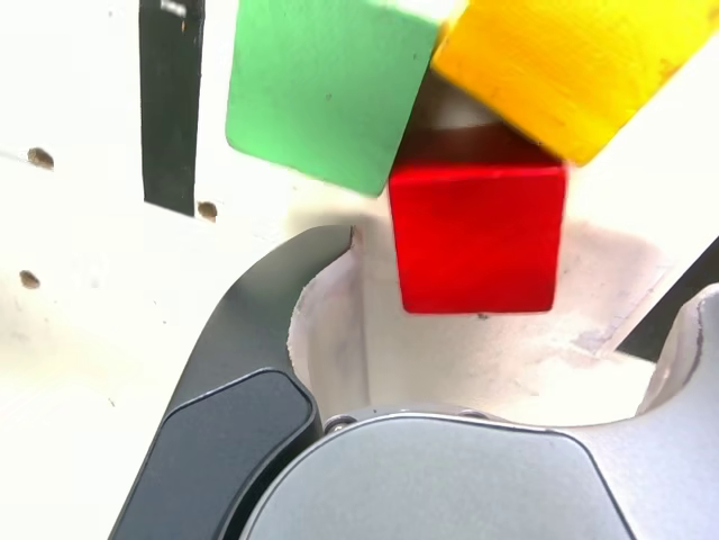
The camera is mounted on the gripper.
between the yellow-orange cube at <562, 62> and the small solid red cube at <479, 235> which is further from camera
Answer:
The small solid red cube
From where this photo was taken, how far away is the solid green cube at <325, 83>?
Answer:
Roughly 93 millimetres
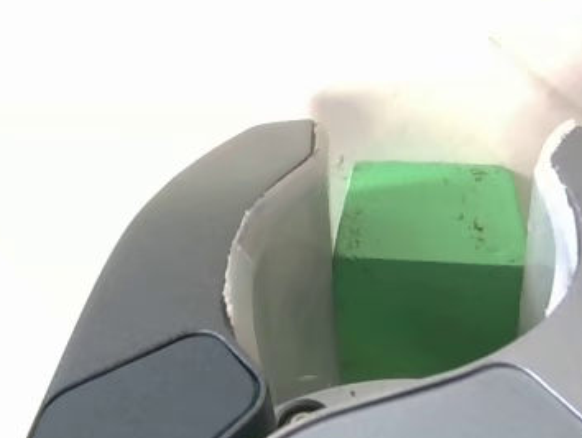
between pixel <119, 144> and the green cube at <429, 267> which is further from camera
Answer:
Pixel <119, 144>
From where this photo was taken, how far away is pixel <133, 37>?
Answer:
Roughly 154 millimetres
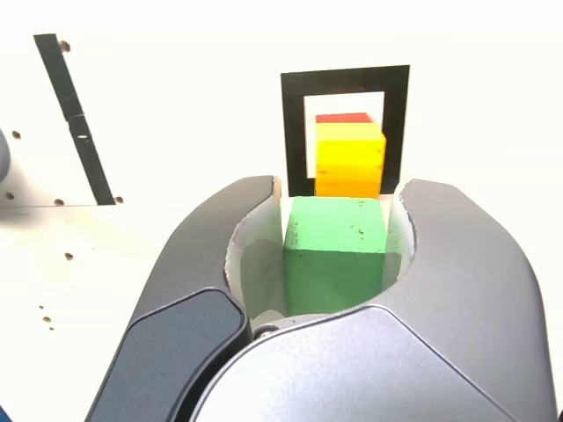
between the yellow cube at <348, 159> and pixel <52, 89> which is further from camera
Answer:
Pixel <52, 89>
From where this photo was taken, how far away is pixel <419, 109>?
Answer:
Roughly 268 millimetres
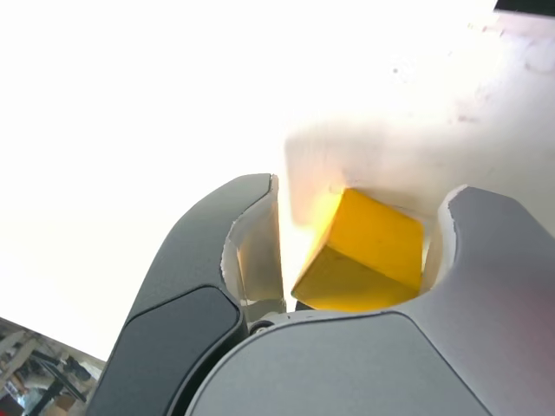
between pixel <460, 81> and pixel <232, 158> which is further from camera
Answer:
Pixel <232, 158>
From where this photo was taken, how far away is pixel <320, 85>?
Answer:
Roughly 130 millimetres
